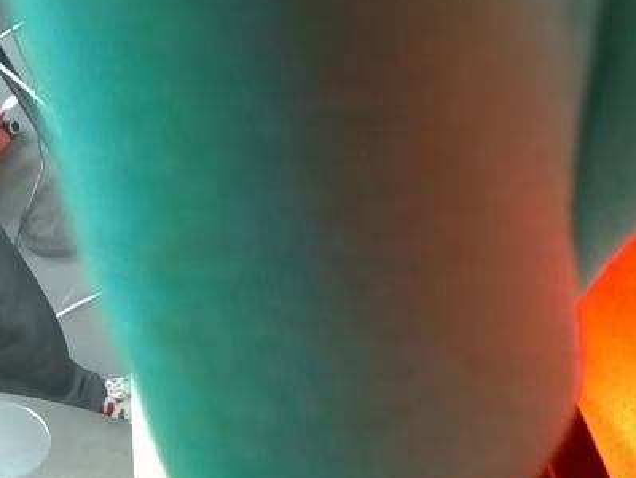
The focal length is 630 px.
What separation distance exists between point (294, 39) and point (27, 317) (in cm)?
86.4

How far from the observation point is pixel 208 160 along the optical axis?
4.8 centimetres

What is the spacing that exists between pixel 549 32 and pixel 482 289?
23 millimetres

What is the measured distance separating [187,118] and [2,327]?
0.848 metres

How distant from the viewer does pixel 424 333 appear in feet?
0.170

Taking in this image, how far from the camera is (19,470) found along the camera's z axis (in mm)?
339

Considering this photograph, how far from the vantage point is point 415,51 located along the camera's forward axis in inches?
1.82

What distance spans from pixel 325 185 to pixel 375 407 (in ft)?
0.062

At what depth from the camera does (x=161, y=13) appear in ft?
0.147

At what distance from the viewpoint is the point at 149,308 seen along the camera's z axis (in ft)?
0.180

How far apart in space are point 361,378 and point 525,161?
2.3 cm

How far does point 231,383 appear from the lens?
0.175 ft

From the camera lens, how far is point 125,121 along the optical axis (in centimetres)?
4.9

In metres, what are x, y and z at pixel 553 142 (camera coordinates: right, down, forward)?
(0.021, -0.009, 0.056)

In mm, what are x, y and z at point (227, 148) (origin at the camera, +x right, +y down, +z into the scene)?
(-7, -7, 47)

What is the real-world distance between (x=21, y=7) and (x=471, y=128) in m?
0.037

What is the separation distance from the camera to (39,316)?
2.719 ft

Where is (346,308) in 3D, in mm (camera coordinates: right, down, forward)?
(2, 5, 50)
